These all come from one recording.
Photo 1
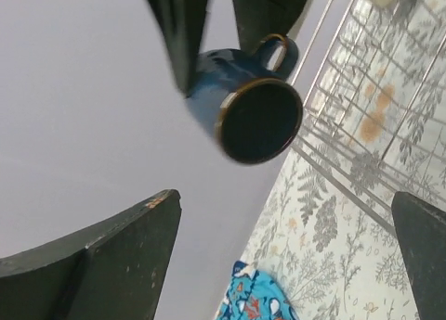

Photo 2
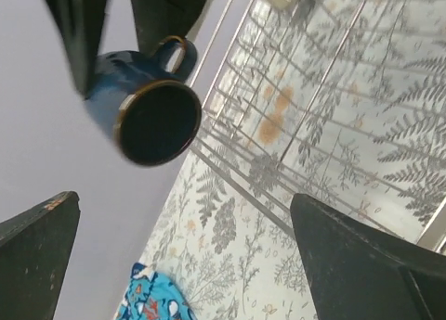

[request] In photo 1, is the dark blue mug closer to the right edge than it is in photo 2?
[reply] Yes
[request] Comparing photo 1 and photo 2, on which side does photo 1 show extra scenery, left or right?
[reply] Left
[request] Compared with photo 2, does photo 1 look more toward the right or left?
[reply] Left
